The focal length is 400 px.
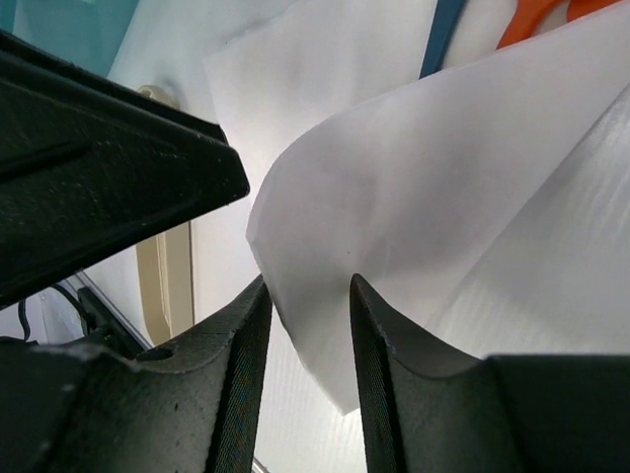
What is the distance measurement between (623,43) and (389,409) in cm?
11.3

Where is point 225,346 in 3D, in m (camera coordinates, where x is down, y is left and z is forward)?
(0.023, 0.018, 0.081)

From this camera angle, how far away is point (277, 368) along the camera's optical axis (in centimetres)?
25.4

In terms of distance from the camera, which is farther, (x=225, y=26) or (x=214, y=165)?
(x=225, y=26)

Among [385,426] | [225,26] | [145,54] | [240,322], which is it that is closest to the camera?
[385,426]

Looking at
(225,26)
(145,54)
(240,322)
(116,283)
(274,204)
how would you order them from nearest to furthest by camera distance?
1. (240,322)
2. (274,204)
3. (225,26)
4. (145,54)
5. (116,283)

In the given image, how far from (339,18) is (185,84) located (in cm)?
12.5

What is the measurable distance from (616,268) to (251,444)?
0.120m

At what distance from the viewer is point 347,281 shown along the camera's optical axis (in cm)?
14.7

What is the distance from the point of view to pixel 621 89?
107mm

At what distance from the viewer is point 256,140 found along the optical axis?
21.5cm

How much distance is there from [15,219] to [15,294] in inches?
0.61

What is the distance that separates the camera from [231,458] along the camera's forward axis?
8.4cm

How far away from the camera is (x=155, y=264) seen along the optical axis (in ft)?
1.051

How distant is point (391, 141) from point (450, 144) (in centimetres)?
2.0

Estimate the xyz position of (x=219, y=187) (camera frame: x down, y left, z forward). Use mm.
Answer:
(-12, 24, 99)

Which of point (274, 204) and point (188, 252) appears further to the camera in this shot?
point (188, 252)

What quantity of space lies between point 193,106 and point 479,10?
6.96 inches

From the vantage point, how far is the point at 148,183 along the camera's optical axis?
0.092 m

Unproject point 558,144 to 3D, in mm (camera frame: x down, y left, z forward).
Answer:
(-28, -74, 119)

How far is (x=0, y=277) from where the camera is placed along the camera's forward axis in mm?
83

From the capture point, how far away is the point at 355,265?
147 millimetres

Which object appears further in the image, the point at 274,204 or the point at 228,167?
the point at 274,204
